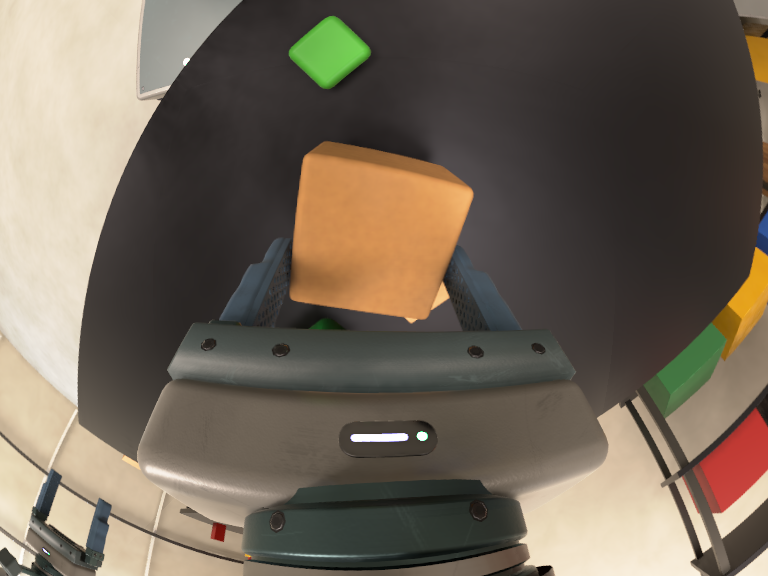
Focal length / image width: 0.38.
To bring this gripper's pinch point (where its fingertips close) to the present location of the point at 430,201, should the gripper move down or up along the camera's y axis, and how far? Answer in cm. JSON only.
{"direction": "up", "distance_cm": 2.1}

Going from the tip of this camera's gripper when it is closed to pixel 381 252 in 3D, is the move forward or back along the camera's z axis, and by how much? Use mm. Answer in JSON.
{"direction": "back", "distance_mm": 22}

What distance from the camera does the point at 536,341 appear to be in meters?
0.079

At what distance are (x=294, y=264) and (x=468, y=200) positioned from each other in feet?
0.295

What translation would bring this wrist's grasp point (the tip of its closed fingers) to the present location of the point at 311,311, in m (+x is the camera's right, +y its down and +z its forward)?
(-0.056, 0.039, 0.093)

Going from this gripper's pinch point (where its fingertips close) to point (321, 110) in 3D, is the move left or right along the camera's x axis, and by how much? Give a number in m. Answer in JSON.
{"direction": "left", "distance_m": 0.032}

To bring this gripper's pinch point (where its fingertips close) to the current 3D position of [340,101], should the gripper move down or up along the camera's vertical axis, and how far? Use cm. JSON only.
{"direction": "up", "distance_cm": 10.3}

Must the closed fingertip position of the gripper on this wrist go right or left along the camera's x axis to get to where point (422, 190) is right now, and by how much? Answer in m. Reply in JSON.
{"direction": "right", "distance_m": 0.026}

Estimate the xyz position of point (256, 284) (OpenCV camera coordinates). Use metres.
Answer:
(-0.052, -0.001, 0.113)

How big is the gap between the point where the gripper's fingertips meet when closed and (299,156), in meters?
0.089

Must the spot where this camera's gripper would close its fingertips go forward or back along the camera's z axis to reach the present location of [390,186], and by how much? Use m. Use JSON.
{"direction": "back", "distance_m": 0.040}

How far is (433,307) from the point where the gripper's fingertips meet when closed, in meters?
0.105

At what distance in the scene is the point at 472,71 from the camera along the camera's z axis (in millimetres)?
153

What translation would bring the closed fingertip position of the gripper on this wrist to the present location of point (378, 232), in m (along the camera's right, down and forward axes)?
(0.006, -0.008, -0.028)

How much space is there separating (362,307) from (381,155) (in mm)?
83

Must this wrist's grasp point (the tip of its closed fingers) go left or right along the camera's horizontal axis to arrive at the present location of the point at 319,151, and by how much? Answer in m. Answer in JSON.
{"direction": "left", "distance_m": 0.020}

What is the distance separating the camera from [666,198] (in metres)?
0.204

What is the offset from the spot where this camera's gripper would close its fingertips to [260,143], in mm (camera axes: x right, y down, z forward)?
(-76, -81, 11)

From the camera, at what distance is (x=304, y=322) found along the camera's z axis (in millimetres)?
263

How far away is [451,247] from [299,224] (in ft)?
0.243
